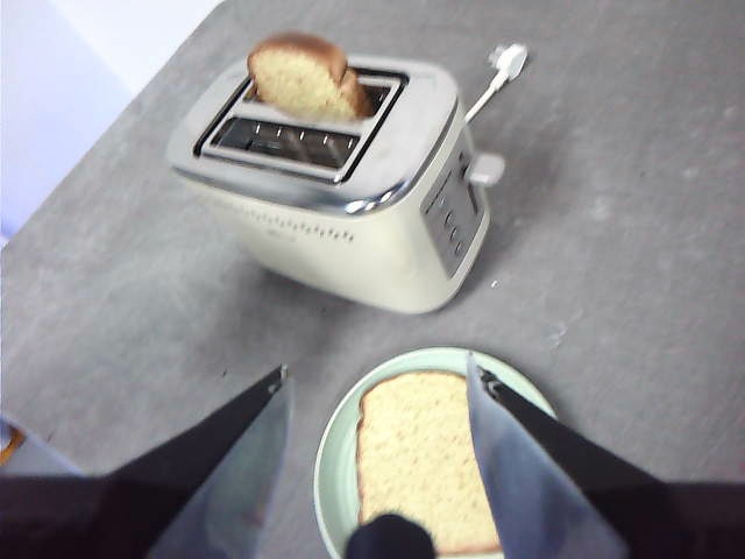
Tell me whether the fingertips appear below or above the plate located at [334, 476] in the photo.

The fingertips appear above the plate located at [334, 476] in the photo.

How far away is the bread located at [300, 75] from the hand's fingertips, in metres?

Approximately 0.355 metres.

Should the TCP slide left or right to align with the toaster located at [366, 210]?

Left, judging by the image.

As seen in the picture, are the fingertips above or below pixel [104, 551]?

The fingertips appear above pixel [104, 551] in the picture.

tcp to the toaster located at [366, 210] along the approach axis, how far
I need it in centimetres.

Roughly 23.9 centimetres.

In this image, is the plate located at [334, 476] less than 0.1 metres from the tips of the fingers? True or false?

True

